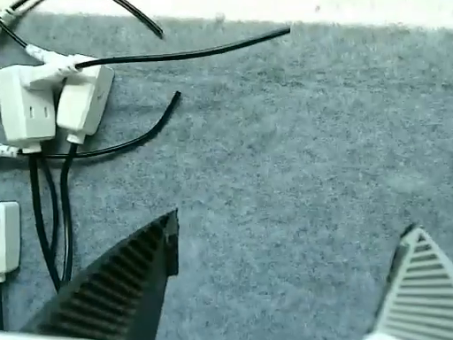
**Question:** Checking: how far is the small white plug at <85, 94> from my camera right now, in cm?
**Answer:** 25.4 centimeters

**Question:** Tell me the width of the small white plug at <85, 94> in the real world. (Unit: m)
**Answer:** 0.030 meters

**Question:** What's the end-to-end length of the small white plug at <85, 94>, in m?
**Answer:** 0.051 meters

